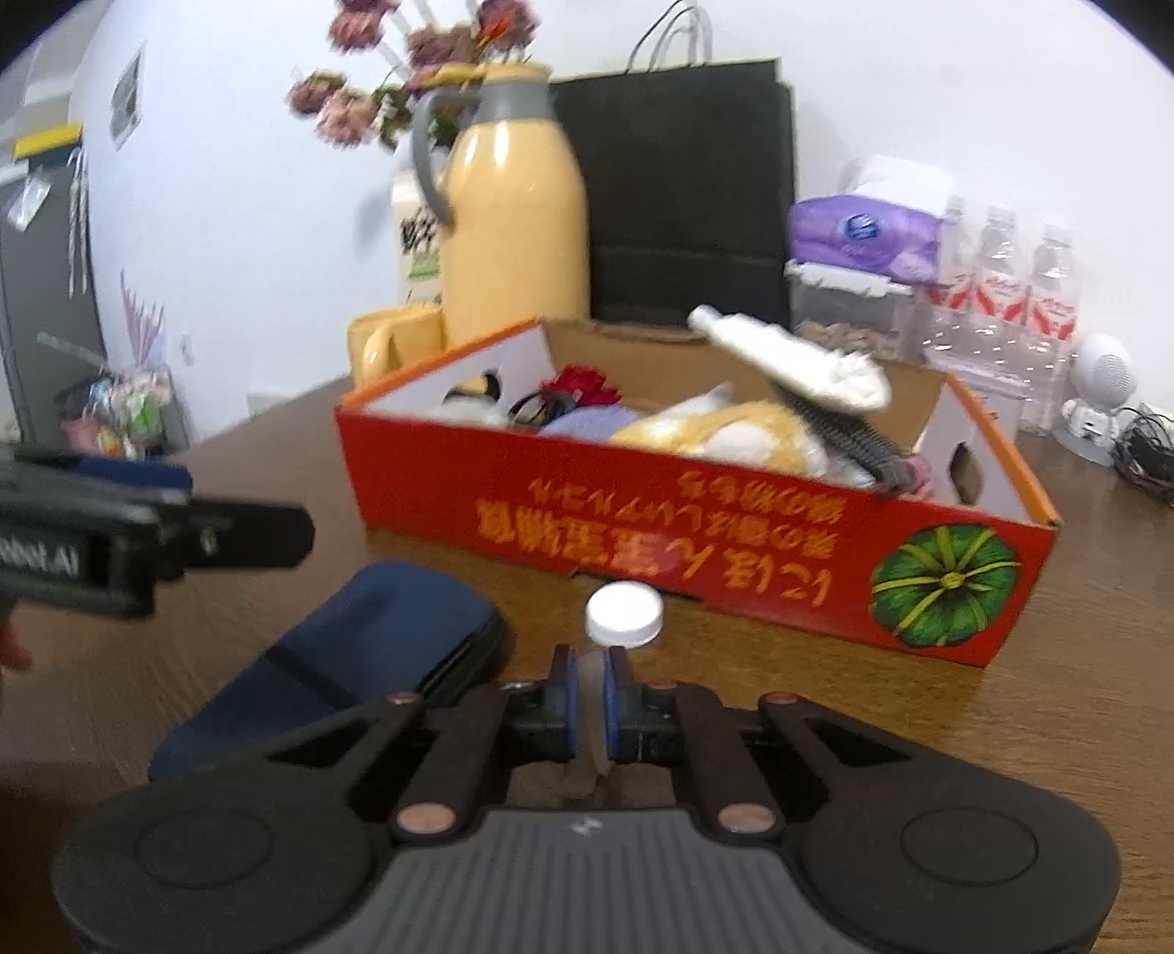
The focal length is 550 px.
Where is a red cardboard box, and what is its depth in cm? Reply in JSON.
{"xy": [734, 543], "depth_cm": 20.0}
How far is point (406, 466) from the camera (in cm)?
25.0
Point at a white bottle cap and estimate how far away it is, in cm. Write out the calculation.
Location: (622, 613)
Endpoints: (584, 615), (663, 615)
Apparent size = 663 − 584 = 79 px
True size ≈ 3.1 cm
Distance from the camera = focal length × true size ÷ apparent size = 550 × 3.1 ÷ 79 = 21.6 cm
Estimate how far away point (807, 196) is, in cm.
47.2
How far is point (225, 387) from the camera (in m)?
1.208
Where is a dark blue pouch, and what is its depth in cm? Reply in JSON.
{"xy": [343, 662], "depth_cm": 16.6}
